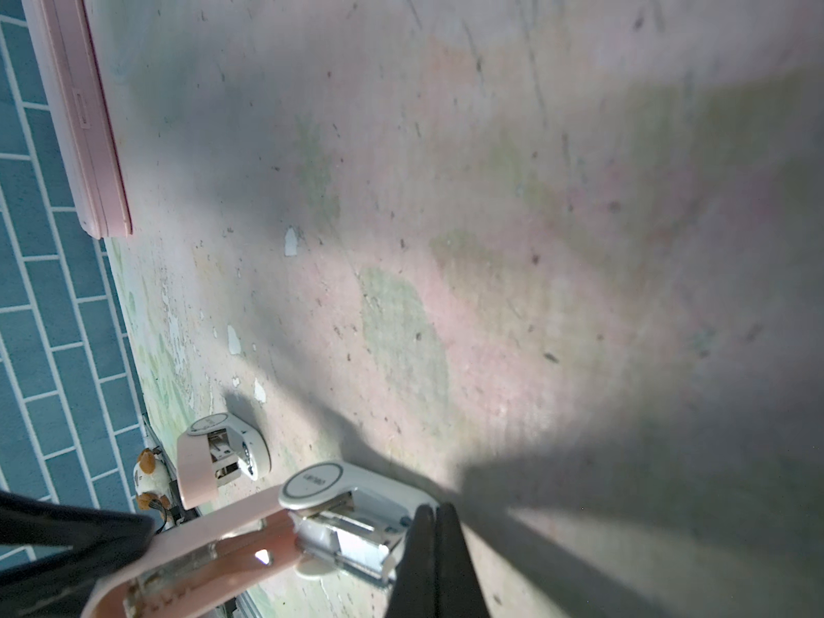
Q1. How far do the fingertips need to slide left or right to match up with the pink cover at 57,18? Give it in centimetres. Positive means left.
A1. 29.1

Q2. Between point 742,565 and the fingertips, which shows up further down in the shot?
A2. Point 742,565

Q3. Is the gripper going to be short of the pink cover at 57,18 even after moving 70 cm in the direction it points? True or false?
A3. False

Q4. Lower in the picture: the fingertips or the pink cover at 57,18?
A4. The fingertips

